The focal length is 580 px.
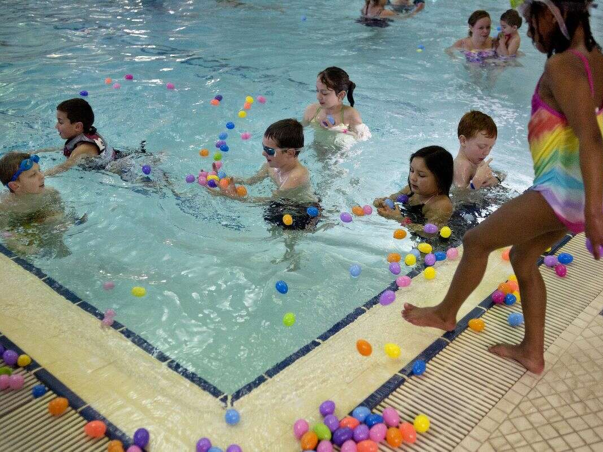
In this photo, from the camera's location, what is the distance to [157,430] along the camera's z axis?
7.56 ft

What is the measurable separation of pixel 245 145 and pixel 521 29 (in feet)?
24.6

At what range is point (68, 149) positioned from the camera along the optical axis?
4.81 meters

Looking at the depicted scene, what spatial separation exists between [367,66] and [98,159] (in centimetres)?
442

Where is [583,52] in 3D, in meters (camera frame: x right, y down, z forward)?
(1.00, -0.62, 2.04)

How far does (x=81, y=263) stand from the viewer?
3761mm

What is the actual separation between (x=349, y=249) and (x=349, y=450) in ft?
6.44

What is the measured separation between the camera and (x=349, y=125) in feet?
18.2

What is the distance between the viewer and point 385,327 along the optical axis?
293 cm

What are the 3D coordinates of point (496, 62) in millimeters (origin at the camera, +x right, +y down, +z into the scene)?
(2763, -2321, 8181)

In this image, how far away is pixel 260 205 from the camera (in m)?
4.28

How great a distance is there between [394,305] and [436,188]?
1.09m

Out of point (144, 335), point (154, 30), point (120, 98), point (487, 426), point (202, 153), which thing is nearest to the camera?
point (487, 426)

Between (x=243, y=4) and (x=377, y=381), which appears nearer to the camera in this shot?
(x=377, y=381)

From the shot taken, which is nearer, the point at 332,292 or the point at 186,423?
the point at 186,423

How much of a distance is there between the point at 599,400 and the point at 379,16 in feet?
28.8

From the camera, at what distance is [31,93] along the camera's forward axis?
6.57 m

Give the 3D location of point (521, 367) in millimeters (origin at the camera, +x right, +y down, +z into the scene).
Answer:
(1017, 653, 2662)

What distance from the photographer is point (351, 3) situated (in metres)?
11.4

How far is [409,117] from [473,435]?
4.67 m

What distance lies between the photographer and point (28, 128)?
18.9 feet

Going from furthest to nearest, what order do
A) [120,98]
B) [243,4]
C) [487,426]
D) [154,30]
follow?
[243,4] → [154,30] → [120,98] → [487,426]
